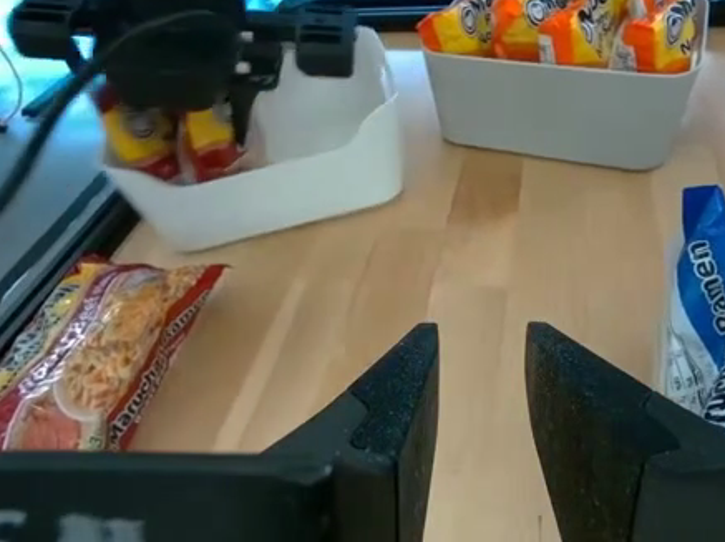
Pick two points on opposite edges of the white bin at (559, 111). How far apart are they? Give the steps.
Actual span ~ 18.4 cm
Edge pixels: (442, 130), (695, 77)
Span in pixels = sqrt((695 - 442)**2 + (130 - 77)**2) = 258 px
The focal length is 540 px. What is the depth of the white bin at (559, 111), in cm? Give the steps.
Depth = focal length * actual span / span in pixels = 540 * 18.4 / 258 = 38.5 cm
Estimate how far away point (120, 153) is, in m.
0.340
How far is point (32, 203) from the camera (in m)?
1.922
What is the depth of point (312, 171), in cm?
35.6
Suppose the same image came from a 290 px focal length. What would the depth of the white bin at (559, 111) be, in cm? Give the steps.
Depth = focal length * actual span / span in pixels = 290 * 18.4 / 258 = 20.7 cm
